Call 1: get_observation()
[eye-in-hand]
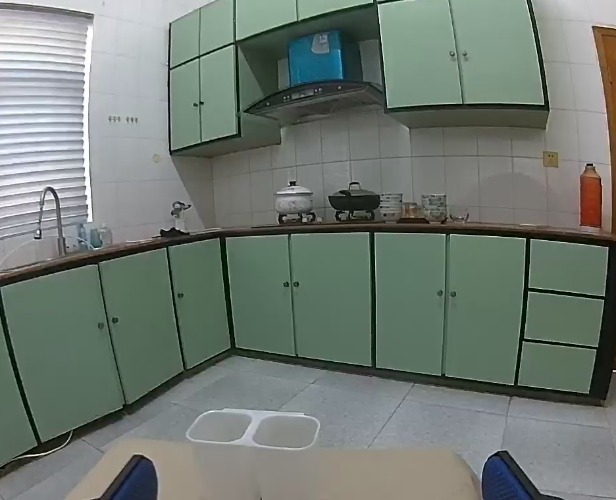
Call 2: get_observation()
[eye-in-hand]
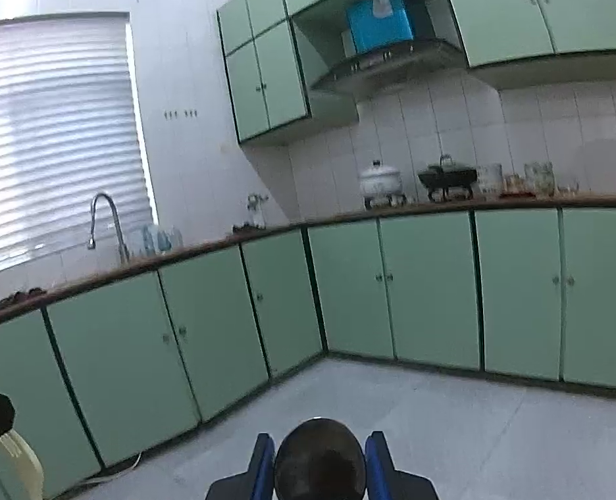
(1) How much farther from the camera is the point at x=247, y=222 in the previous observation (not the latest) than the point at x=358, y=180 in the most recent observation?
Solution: 0.42m
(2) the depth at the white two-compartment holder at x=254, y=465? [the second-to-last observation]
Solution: 0.39m
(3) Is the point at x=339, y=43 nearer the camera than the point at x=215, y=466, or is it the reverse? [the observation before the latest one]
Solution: the point at x=215, y=466
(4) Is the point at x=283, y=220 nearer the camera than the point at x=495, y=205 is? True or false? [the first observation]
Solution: false
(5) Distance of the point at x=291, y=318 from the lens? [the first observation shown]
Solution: 2.22m
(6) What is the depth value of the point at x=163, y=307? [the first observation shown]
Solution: 1.96m
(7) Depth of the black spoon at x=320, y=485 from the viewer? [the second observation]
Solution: 0.10m
